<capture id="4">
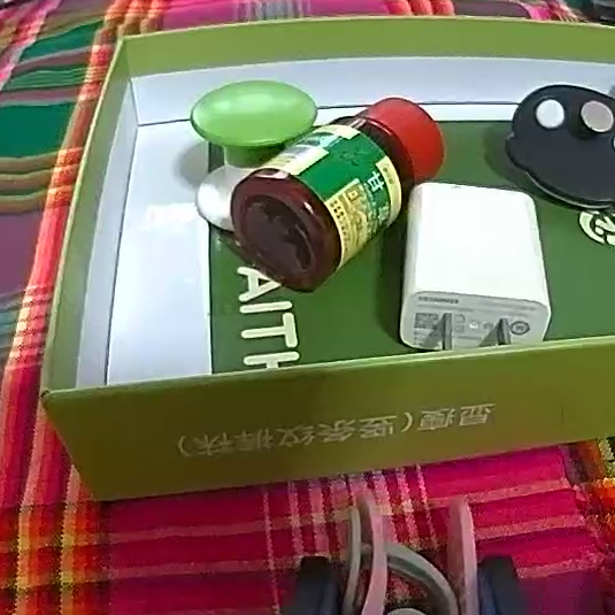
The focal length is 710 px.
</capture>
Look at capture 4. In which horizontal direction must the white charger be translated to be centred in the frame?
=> left
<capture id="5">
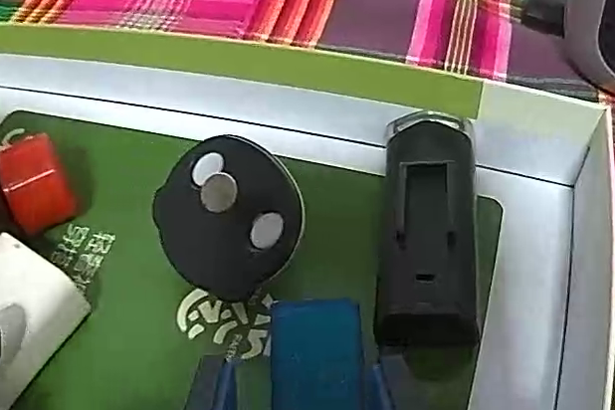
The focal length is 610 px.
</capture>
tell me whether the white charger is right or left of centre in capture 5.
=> left
